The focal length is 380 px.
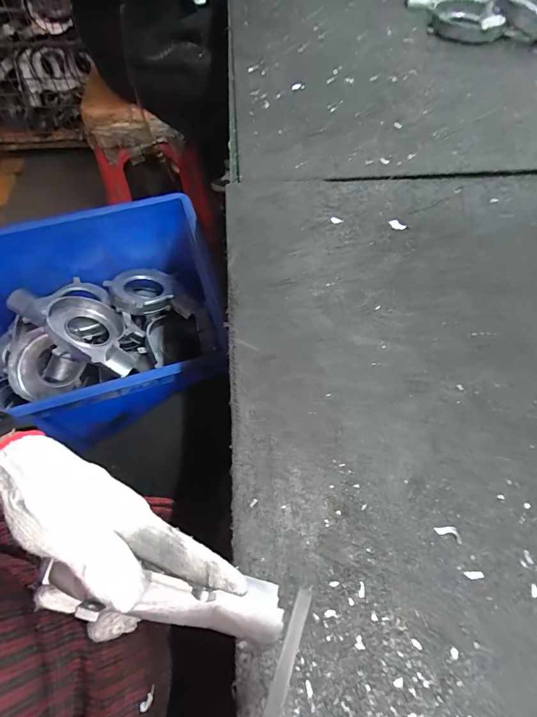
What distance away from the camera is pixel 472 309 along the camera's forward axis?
43.2 cm

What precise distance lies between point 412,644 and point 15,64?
72.47 inches

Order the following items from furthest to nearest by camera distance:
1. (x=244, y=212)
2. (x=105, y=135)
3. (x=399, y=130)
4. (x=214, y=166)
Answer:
(x=214, y=166), (x=105, y=135), (x=399, y=130), (x=244, y=212)

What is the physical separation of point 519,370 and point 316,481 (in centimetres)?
25.2

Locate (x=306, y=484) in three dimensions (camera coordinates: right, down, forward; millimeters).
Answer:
(34, 112, 335)

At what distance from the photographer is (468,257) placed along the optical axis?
46.7cm

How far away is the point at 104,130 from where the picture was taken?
1.01 metres

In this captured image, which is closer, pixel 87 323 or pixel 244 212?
pixel 244 212

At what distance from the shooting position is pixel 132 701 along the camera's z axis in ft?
1.16

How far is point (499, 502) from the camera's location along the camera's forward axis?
333 millimetres

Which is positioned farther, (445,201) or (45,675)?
(445,201)

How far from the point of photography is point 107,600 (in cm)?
22.4

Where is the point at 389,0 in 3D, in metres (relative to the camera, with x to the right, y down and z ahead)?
(0.272, -0.808, 0.849)

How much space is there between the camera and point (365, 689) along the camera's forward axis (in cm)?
26.9

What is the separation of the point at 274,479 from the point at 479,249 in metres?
0.38

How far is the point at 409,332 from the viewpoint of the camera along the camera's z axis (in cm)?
41.5

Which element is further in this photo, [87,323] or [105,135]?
[105,135]

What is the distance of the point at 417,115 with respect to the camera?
2.102 ft

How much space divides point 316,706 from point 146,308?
693 millimetres

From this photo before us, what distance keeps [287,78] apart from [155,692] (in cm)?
90.0

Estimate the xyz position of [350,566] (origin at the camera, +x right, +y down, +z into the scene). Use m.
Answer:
(0.066, 0.169, 0.305)

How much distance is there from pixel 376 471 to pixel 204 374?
0.31 metres

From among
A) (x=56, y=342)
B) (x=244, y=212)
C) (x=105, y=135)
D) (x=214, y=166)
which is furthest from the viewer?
(x=214, y=166)
